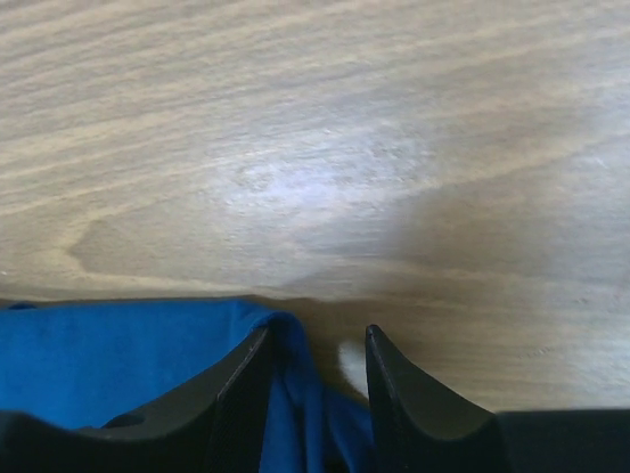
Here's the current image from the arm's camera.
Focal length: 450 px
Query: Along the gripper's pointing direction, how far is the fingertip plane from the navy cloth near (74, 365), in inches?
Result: 0.3in
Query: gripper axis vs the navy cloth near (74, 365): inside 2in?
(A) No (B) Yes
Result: (A)
